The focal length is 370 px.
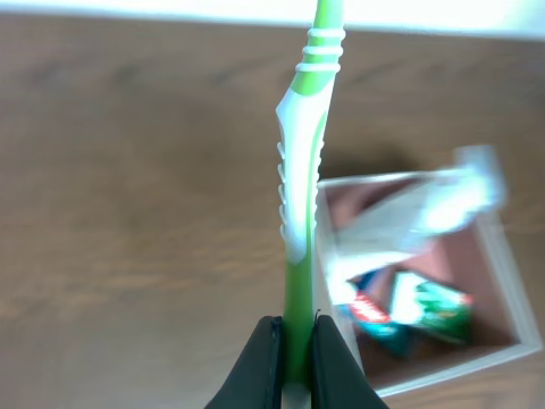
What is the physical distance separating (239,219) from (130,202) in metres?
0.119

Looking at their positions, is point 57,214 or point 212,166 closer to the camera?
point 57,214

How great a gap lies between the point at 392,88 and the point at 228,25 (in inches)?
10.16

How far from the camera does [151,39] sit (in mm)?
486

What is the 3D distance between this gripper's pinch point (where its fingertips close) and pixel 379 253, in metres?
0.295

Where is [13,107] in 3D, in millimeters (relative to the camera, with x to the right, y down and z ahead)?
(-285, -107, 414)

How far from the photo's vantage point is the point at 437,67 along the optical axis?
59.6cm

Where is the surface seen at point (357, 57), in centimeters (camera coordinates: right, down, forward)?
(13.1, -22.6, 56.1)

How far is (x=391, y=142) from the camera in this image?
51.8cm

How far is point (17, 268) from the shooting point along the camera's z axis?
361 mm

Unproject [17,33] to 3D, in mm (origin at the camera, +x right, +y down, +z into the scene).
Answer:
(-301, -202, 446)

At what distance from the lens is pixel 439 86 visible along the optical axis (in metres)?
0.582

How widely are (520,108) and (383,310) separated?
1.518 feet

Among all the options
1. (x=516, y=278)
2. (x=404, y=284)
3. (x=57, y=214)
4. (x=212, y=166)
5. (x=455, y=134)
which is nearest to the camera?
(x=57, y=214)

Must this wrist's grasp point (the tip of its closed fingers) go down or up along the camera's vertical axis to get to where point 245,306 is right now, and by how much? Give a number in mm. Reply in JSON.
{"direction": "down", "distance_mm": 75}

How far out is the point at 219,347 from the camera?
1.230 feet

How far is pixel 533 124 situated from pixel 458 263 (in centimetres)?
35.8

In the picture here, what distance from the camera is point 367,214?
39.2cm

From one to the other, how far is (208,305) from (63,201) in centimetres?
18.6

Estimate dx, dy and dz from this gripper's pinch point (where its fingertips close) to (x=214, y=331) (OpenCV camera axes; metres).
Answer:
(-0.063, 0.095, 0.284)

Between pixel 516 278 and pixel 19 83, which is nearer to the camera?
pixel 19 83

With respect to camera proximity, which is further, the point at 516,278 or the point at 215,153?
the point at 516,278

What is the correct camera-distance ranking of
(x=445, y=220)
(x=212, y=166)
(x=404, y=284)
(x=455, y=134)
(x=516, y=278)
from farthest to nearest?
(x=455, y=134) > (x=516, y=278) > (x=212, y=166) > (x=404, y=284) > (x=445, y=220)

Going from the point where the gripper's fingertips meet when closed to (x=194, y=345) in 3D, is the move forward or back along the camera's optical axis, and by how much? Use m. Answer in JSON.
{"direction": "forward", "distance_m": 0.275}

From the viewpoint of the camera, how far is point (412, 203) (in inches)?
13.67

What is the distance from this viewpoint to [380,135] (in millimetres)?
518

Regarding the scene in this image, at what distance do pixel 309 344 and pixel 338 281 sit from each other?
0.293 m
